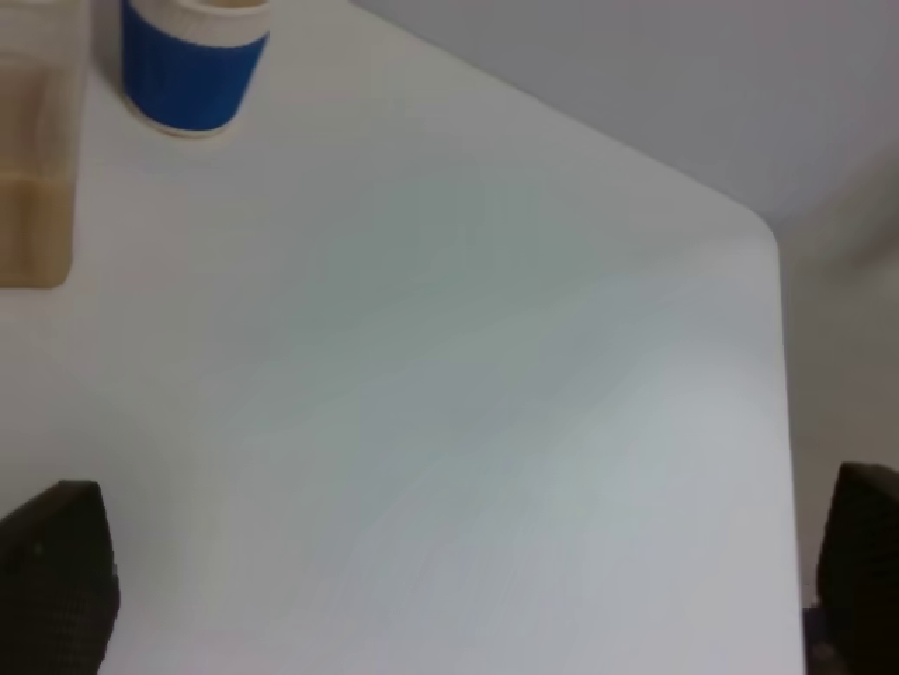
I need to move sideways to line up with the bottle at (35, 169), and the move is 0.143 m left.
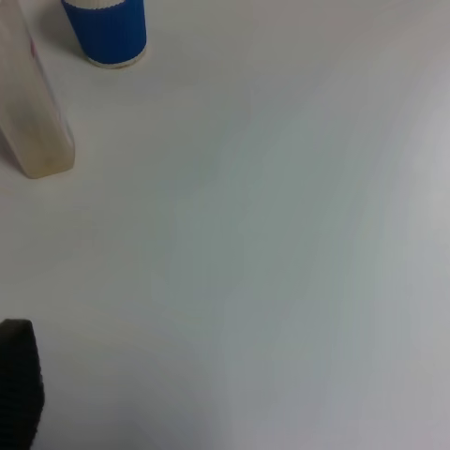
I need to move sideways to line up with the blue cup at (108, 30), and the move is 0.118 m left.
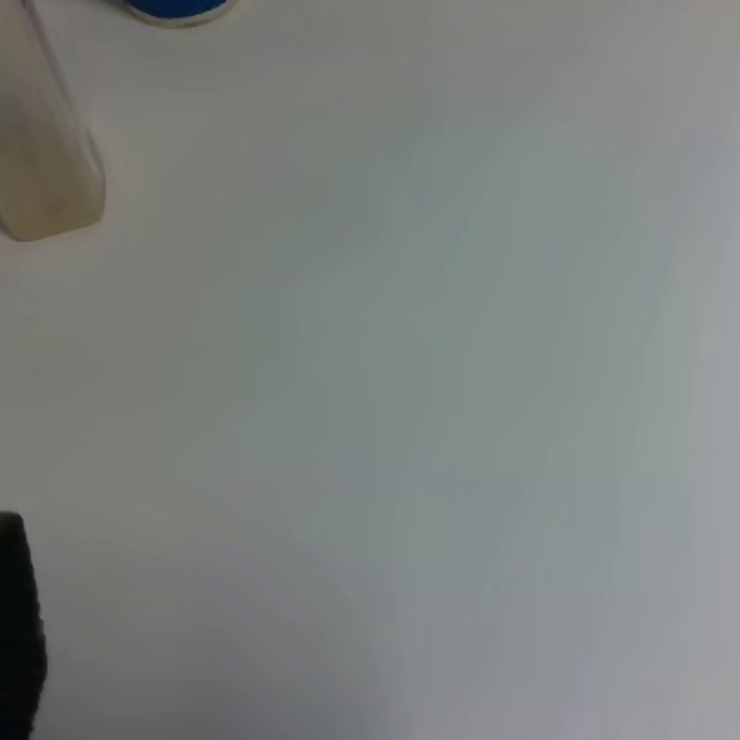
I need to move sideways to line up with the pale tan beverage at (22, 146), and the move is 0.150 m left.
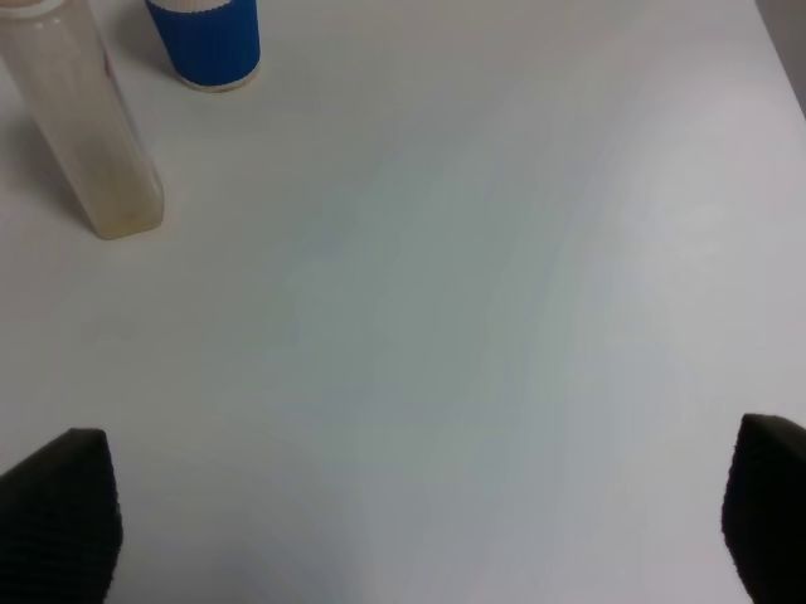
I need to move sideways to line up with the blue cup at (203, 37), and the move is 0.121 m left.
